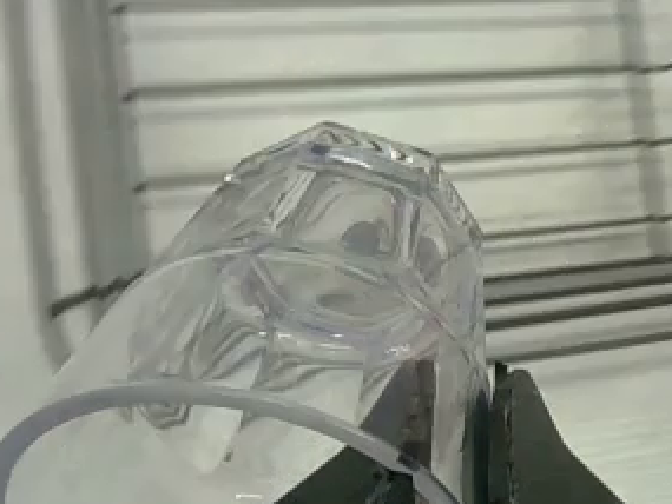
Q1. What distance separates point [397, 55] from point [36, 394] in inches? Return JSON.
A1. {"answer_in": 7.0}

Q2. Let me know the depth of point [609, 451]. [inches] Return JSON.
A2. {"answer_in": 14.3}

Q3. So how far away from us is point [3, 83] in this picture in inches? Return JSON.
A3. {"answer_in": 13.4}

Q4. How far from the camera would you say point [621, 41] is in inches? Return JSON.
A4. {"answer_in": 14.8}

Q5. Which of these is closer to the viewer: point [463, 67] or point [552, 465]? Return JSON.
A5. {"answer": "point [552, 465]"}

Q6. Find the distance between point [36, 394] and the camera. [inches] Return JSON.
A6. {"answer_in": 13.1}

